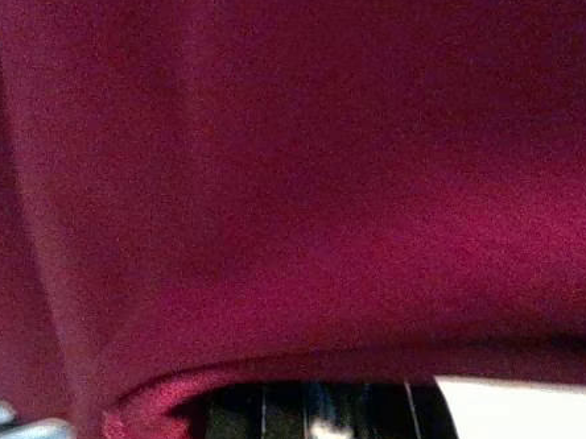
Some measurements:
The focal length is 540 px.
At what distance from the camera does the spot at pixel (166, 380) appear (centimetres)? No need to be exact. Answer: The spot at pixel (166, 380) sits about 7 centimetres away.
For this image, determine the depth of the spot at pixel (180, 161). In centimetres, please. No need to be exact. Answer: Roughly 7 centimetres from the viewpoint.
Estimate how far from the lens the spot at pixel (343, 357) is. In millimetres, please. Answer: 65 millimetres or so.
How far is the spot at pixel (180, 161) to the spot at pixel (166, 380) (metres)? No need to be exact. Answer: Close to 0.03 metres.
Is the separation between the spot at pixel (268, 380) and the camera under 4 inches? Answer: Yes.
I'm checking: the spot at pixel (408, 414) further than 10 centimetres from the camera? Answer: No.
